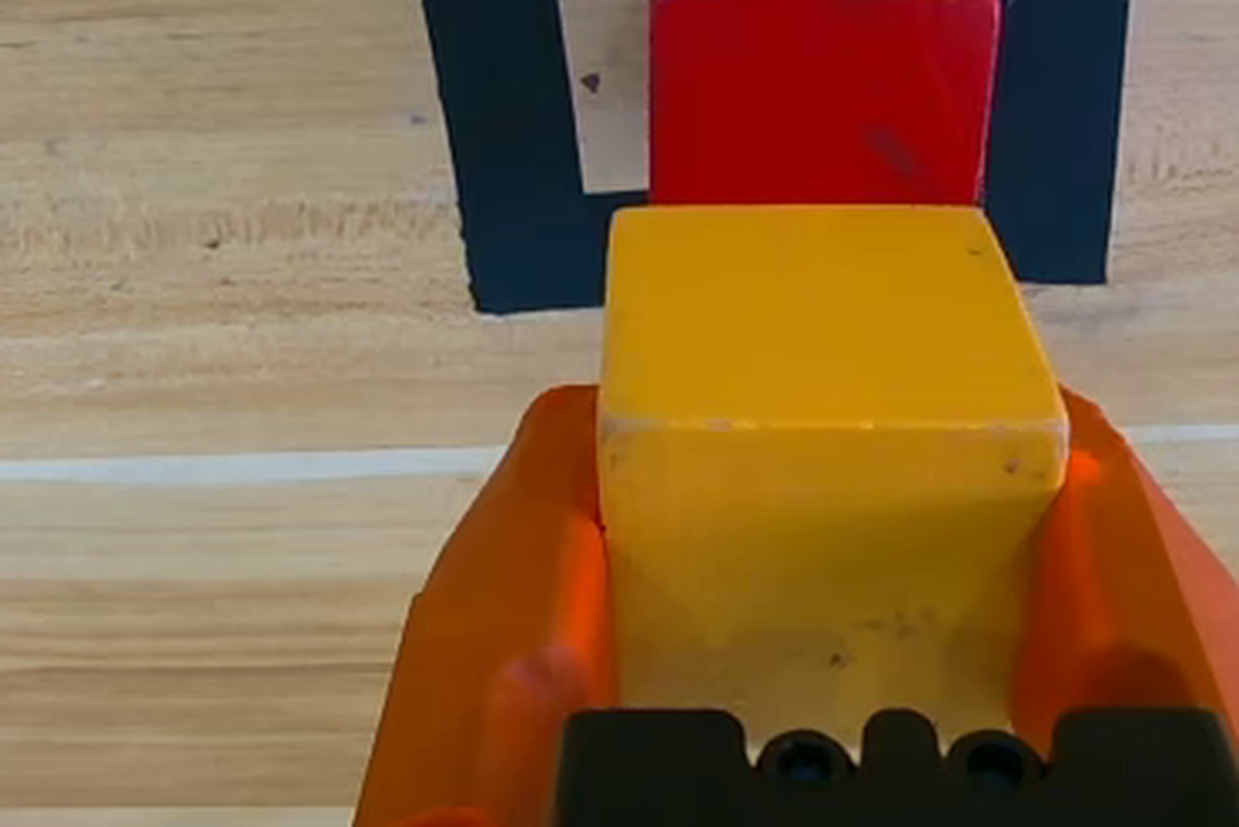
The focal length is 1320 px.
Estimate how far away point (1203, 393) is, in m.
0.22
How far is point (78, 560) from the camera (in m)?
0.25
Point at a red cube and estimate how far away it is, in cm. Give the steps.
Pixel: (818, 61)
Edge pixels: (651, 56), (999, 56)
Span in pixels = 999 − 651 = 348 px
True span ≈ 4.0 cm
Depth = focal length × true span / span in pixels = 1320 × 4.0 / 348 = 15.2 cm
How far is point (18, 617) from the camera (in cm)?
25.6
